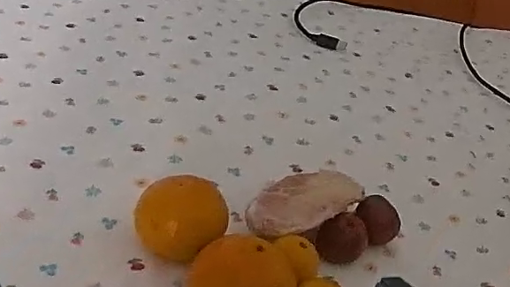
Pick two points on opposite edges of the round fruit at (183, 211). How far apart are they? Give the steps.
Real span ≈ 3.9 cm
Endpoints: (143, 244), (216, 186)
Span in pixels = √((216 − 143)² + (244 − 186)²) = 93 px
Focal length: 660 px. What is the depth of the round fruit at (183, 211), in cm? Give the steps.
Depth = focal length × real span / span in pixels = 660 × 3.9 / 93 = 27.7 cm
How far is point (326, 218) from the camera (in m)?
0.29
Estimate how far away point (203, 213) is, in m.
0.27
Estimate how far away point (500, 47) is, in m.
0.62
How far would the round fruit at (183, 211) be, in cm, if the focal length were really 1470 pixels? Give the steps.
Depth = focal length × real span / span in pixels = 1470 × 3.9 / 93 = 61.6 cm
